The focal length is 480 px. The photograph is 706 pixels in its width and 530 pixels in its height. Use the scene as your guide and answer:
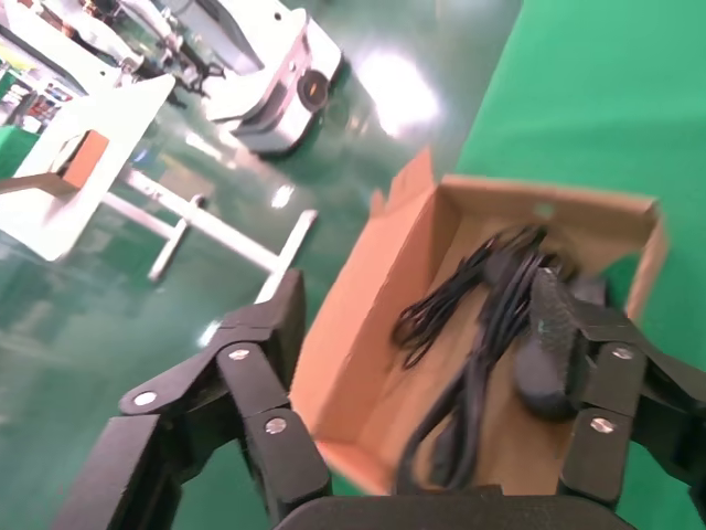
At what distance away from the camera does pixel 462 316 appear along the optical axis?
0.376m

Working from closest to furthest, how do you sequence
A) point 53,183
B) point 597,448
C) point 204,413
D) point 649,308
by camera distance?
1. point 597,448
2. point 204,413
3. point 649,308
4. point 53,183

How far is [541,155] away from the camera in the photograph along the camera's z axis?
15.42 inches

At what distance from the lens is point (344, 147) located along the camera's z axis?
1.812 metres

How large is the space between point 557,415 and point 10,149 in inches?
100.75

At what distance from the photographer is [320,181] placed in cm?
180.2

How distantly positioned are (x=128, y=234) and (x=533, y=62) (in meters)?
2.570

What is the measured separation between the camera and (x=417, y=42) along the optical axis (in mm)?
1823

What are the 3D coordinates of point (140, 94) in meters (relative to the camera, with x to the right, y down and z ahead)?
(-0.616, -0.498, 1.451)

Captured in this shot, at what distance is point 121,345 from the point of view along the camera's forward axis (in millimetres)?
2158

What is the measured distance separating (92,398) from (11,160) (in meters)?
1.081

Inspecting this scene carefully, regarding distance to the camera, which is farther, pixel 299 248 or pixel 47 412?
pixel 47 412

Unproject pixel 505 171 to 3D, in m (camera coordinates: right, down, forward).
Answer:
(0.133, -0.081, 0.407)

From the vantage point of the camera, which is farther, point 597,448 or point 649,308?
point 649,308

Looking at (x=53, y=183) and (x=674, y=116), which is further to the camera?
(x=53, y=183)

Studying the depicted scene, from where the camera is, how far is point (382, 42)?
198.7cm

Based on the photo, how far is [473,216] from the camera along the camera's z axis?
396mm

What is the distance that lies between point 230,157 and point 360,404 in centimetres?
215.5

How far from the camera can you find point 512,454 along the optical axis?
0.308 metres

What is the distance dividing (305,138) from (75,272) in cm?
169.1

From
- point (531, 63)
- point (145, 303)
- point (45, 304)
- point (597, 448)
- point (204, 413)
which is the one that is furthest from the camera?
point (45, 304)

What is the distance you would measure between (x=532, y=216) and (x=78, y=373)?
2.421m

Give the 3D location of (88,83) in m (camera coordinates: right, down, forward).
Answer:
(-1.856, -1.283, 3.535)
